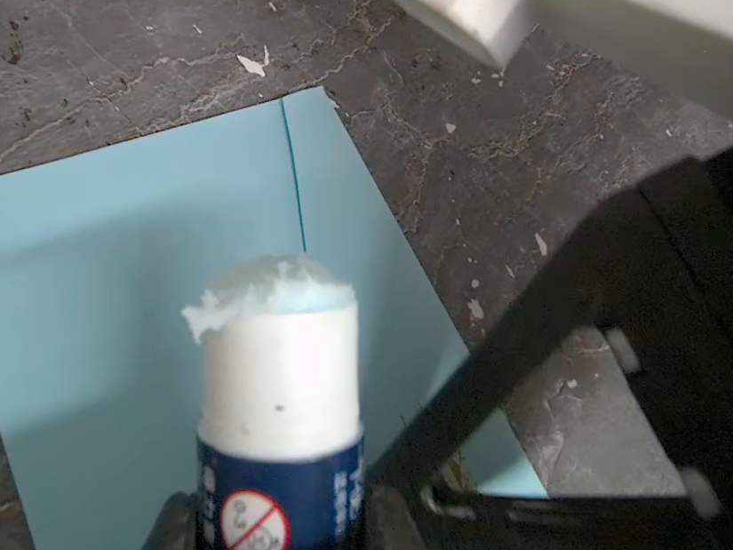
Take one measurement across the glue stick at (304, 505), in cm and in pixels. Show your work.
Actual span: about 2.2 cm
Opposite edges: (201, 510), (360, 503)
Apparent span = sqrt((360 - 201)^2 + (510 - 503)^2) = 159 px
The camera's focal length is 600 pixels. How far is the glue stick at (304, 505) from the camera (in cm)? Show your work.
Depth = focal length * actual span / apparent span = 600 * 2.2 / 159 = 8.3 cm
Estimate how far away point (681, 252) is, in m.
0.088
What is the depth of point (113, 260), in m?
0.141
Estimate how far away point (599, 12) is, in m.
0.105
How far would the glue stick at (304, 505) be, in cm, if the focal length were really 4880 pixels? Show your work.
Depth = focal length * actual span / apparent span = 4880 * 2.2 / 159 = 67.5 cm
